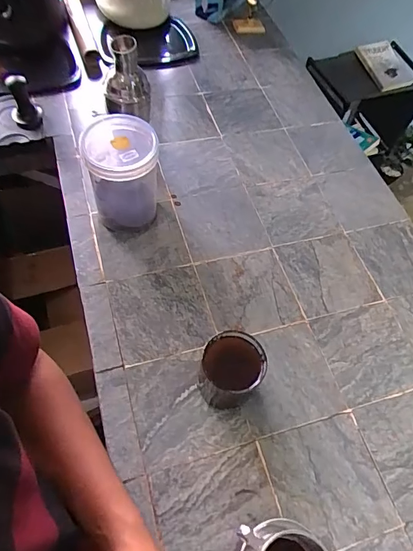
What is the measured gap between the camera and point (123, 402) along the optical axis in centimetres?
57.9

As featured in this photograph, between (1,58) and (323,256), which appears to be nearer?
(323,256)

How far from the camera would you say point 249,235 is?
0.762 metres

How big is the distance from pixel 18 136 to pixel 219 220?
1.450 ft

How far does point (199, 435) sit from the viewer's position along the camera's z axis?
56.7 cm

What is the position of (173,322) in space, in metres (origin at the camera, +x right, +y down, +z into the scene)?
(-0.052, 0.075, 0.655)

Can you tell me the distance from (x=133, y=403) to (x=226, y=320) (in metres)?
0.192

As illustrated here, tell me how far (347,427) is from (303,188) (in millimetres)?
464

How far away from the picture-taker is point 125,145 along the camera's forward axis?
632 mm

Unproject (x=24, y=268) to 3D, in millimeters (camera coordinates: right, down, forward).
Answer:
(-513, -19, 1167)

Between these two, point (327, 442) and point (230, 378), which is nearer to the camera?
point (230, 378)

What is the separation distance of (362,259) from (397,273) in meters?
0.066

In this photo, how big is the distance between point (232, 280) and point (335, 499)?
0.351m

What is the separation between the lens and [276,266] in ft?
2.390

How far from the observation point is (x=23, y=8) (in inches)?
35.99

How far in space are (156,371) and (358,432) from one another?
30.1 cm

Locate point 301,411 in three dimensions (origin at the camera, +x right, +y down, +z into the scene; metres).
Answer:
(0.136, 0.196, 0.598)

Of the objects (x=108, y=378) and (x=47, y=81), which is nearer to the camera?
(x=108, y=378)

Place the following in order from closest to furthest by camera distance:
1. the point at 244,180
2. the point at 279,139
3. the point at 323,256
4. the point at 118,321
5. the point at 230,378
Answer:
the point at 230,378 < the point at 118,321 < the point at 323,256 < the point at 244,180 < the point at 279,139

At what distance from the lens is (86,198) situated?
2.562 feet

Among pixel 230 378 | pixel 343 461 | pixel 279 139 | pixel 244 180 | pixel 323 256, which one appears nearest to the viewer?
pixel 230 378

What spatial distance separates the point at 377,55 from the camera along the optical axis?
5.258ft

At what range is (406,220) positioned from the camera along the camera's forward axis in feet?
2.707
